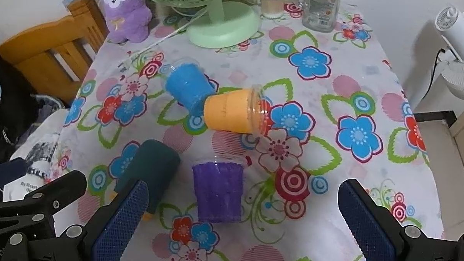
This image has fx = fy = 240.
Q1. Counting sideways only, which of the dark teal cup at pixel <152, 170> or the orange cup at pixel <235, 111> sits farther from the right side of the frame?
A1. The dark teal cup

Q2. Sweeping across the picture rightward, which of the dark teal cup at pixel <152, 170> or the orange cup at pixel <235, 111> gets touched last?
A2. The orange cup

Q3. Scanning the photo from top to bottom, do you reach the purple cup at pixel <219, 191> before the orange cup at pixel <235, 111>?
A3. No

